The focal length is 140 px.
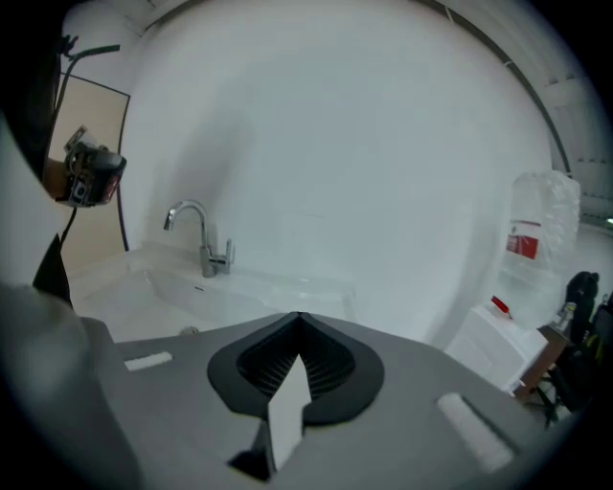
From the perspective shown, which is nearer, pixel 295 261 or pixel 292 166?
pixel 292 166

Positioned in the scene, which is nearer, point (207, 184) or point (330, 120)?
point (330, 120)

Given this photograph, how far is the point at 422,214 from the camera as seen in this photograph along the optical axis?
397mm

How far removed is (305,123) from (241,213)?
1.146ft

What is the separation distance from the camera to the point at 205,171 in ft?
1.388

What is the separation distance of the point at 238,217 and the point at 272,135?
28.6cm

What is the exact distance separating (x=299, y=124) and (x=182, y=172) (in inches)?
18.56

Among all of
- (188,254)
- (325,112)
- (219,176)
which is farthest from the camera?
(188,254)

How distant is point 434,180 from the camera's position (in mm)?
366

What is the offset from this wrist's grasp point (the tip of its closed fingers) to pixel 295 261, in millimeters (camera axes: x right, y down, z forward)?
(-27, 6, 364)

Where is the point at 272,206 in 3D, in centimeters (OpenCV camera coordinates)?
(-10.4, -11.7, 43.6)

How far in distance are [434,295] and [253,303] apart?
2.235ft

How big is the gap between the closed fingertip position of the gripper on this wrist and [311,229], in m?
0.351

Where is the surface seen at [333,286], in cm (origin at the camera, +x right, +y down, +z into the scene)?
(9.5, 14.7, 47.8)

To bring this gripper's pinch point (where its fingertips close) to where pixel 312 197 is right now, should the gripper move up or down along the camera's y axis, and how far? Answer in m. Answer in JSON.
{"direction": "up", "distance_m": 0.191}

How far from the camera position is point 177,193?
1.471 ft

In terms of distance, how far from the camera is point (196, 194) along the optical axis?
44.5 centimetres

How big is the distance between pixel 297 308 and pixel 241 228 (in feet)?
1.045

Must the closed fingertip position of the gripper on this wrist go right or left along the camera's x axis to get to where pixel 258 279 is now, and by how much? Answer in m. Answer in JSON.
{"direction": "left", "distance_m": 0.158}

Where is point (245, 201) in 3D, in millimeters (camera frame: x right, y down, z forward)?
(-195, -137, 438)

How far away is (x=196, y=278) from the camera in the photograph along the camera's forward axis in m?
0.425

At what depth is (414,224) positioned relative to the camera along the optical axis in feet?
1.336

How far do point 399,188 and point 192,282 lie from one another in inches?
29.08

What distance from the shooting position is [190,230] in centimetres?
47.7

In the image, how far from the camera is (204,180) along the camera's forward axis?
0.431m

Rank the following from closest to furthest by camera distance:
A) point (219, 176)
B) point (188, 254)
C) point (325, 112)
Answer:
1. point (325, 112)
2. point (219, 176)
3. point (188, 254)

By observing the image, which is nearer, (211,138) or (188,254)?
(211,138)
